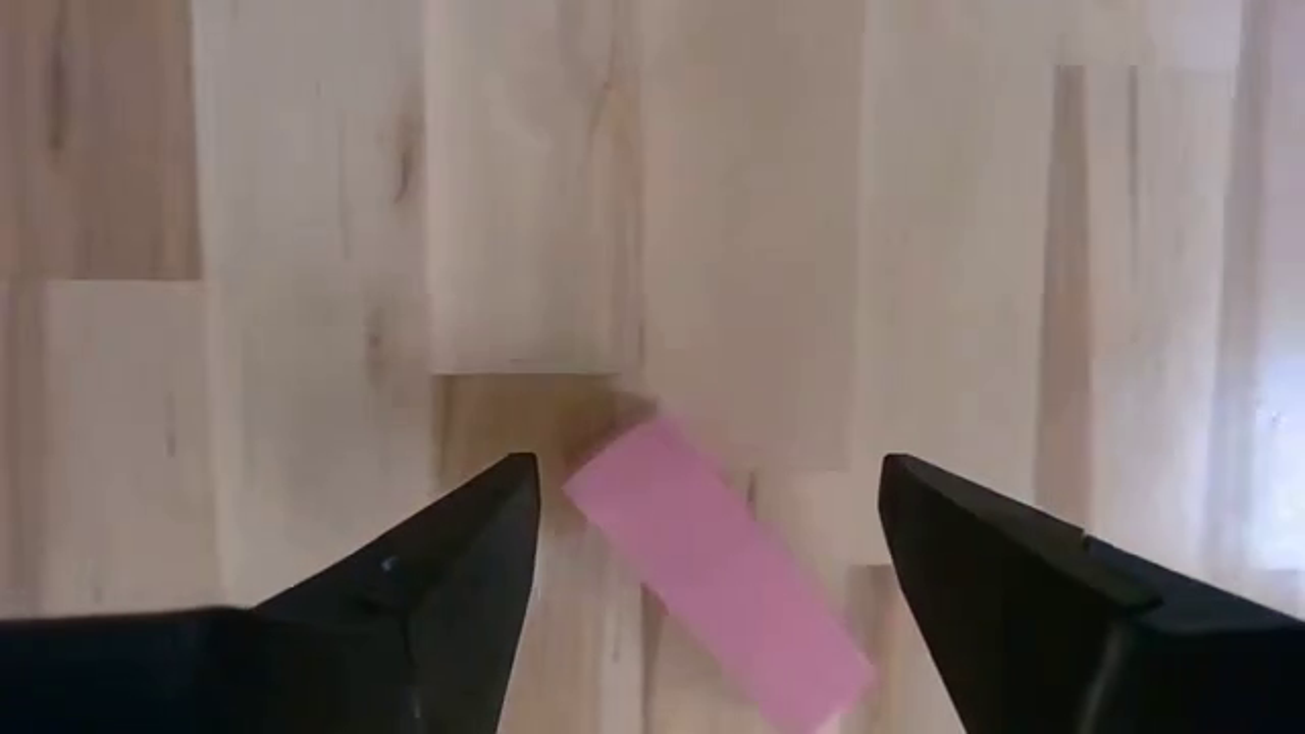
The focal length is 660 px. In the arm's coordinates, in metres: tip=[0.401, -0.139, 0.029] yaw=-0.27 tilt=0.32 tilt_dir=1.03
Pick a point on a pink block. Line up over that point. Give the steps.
Pink block: pixel (712, 575)
Spot straight below the gripper: (702, 448)
Offset right in the picture ≈ 0.001 m
Offset up in the picture ≈ -0.027 m
Picture right, in the arm's axes = (cos(yaw), sin(yaw)) = (cos(-0.27), sin(-0.27)) = (0.964, -0.267)
Picture up, in the arm's axes = (-sin(yaw), cos(yaw)) = (0.267, 0.964)
Move = offset right × picture right + offset up × picture up = 0.001 × (0.964, -0.267) + (-0.027) × (0.267, 0.964) = (-0.006, -0.026) m
Goal = tip + move = (0.401, -0.139) + (-0.006, -0.026) = (0.395, -0.165) m
Length of the move = √((-0.006)² + (-0.026)²) = 0.027 m
Lined up already (within 0.02 m)? 0.027 ≥ 0.02, so no
